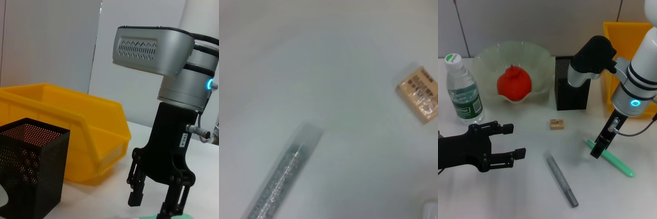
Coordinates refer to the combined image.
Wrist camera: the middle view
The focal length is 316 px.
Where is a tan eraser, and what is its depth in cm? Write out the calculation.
Pixel: (424, 94)
Endpoints: (408, 107), (437, 83)
Apparent size = √((437 - 408)² + (107 - 83)²) = 38 px
Real size ≈ 2.4 cm
Depth = focal length · real size / apparent size = 316 · 2.4 / 38 = 20.0 cm
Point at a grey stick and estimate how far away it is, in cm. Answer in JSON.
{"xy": [272, 193], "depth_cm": 20.4}
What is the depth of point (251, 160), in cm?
21.8
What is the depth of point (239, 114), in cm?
22.3
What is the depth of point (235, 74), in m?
0.229
